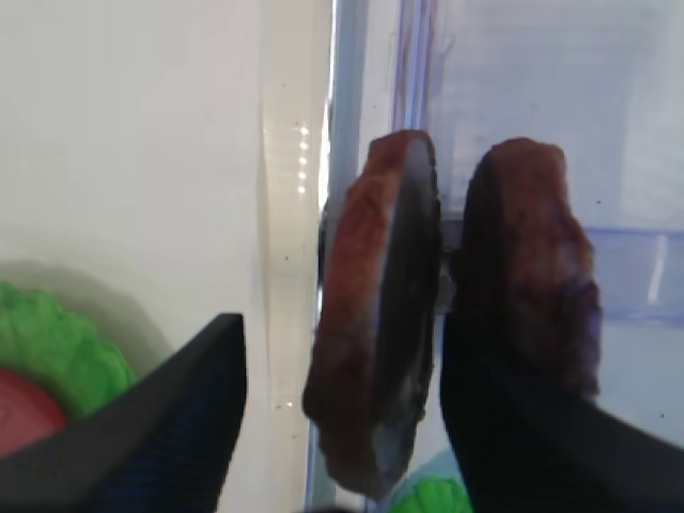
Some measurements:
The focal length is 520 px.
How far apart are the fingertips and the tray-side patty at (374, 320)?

Approximately 2.6 cm.

